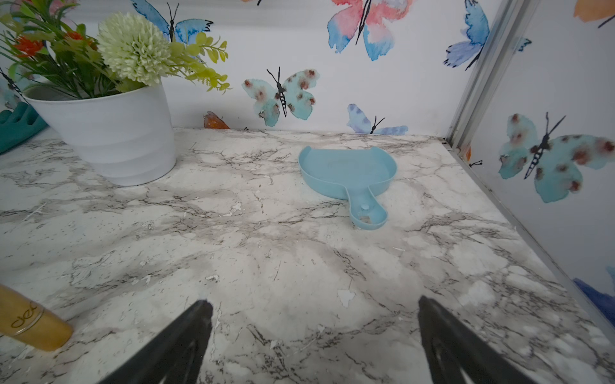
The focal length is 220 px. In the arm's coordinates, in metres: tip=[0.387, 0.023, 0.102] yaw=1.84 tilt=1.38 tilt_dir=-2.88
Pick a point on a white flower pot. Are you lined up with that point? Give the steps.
White flower pot: at (116, 130)
Going straight down, the gripper lands at: (305, 379)
Offset right in the image ≈ -0.220 m
Offset up in the image ≈ 0.185 m
Image right, in the arm's axes = (cos(yaw), sin(yaw)) = (cos(1.84), sin(1.84)) = (-0.266, 0.964)
Image up, in the arm's axes = (-sin(yaw), cos(yaw)) = (-0.964, -0.266)
Move = offset right * image right + offset up * image up = -0.220 * (-0.266, 0.964) + 0.185 * (-0.964, -0.266) = (-0.120, -0.261) m
Goal = tip + move = (0.387, 0.023) + (-0.120, -0.261) = (0.267, -0.238) m
Length of the move = sqrt((-0.120)^2 + (-0.261)^2) = 0.287 m
Lined up (within 0.02 m)? 0.287 >= 0.02, so no
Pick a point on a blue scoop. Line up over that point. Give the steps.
Blue scoop: at (351, 175)
Going straight down, the gripper lands at: (305, 379)
Offset right in the image ≈ 0.062 m
Offset up in the image ≈ 0.215 m
Image right, in the arm's axes = (cos(yaw), sin(yaw)) = (cos(1.84), sin(1.84)) = (-0.266, 0.964)
Image up, in the arm's axes = (-sin(yaw), cos(yaw)) = (-0.964, -0.266)
Move = offset right * image right + offset up * image up = 0.062 * (-0.266, 0.964) + 0.215 * (-0.964, -0.266) = (-0.224, 0.003) m
Goal = tip + move = (0.387, 0.023) + (-0.224, 0.003) = (0.163, 0.026) m
Length of the move = sqrt((-0.224)^2 + 0.003^2) = 0.224 m
Already lined up (within 0.02 m)? 0.224 >= 0.02, so no
